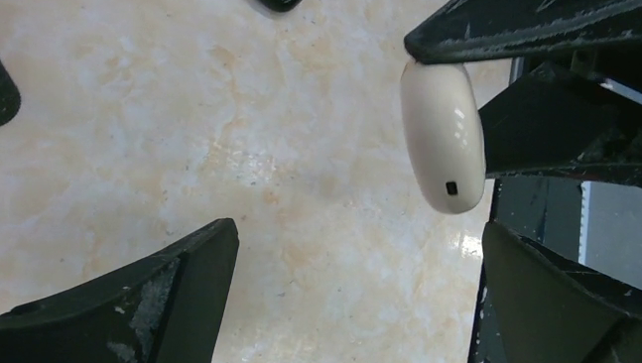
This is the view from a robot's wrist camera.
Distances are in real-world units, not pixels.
The distance from the spot at pixel (13, 287) to the spot at pixel (361, 217) is 23.1 cm.
Measured from the camera, the closer of the spot at pixel (361, 217) and the spot at pixel (13, 287) is the spot at pixel (13, 287).
The spot at pixel (573, 231) appears at a camera distance of 43.5 cm.
In this image, the depth of the spot at pixel (351, 297) is roughly 33.4 cm.
In this image, the depth of the spot at pixel (66, 64) is roughly 29.3 cm.
Depth-wise, of the spot at pixel (288, 171) and the spot at pixel (621, 273), the nearer is the spot at pixel (288, 171).
